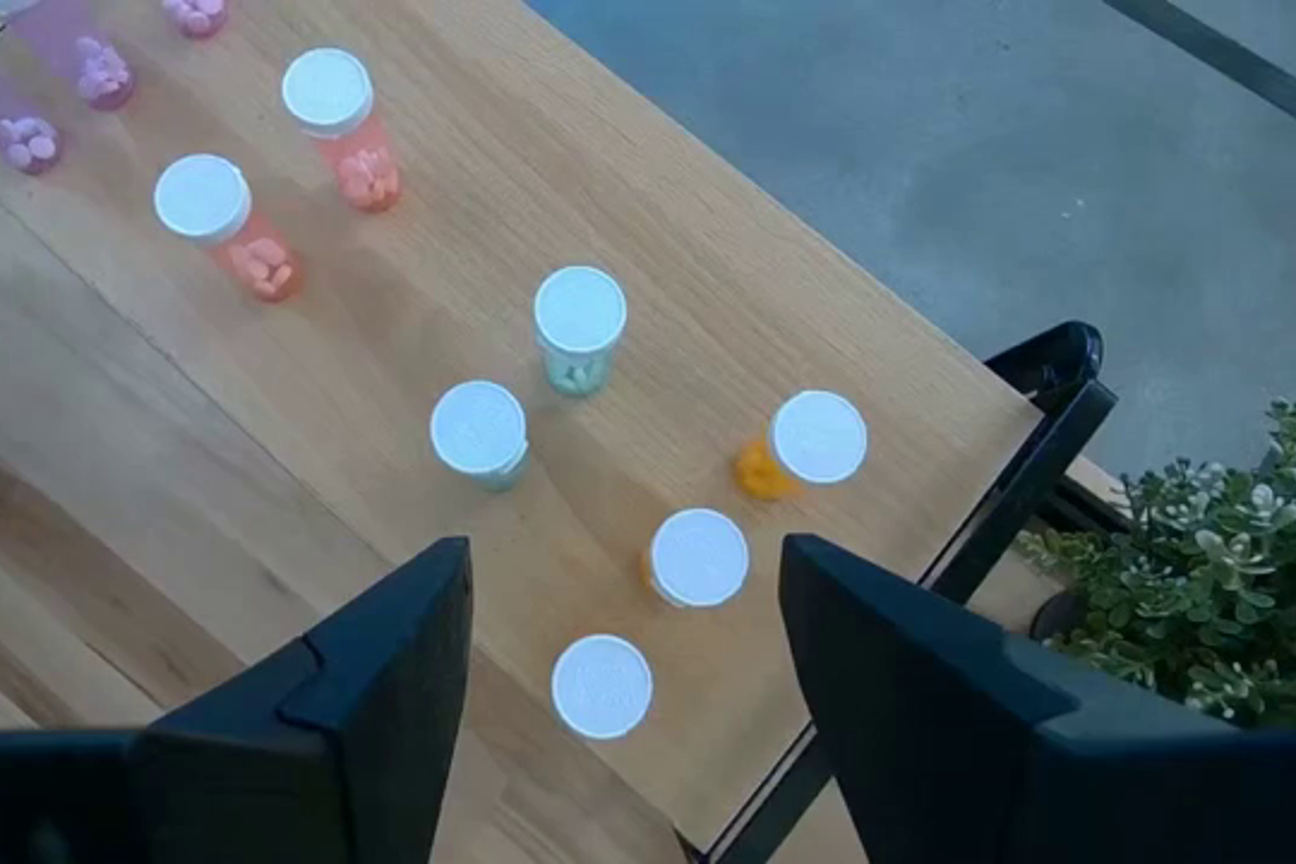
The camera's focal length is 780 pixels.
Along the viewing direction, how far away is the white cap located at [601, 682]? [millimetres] 204 millimetres
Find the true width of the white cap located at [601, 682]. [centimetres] 2.6 centimetres
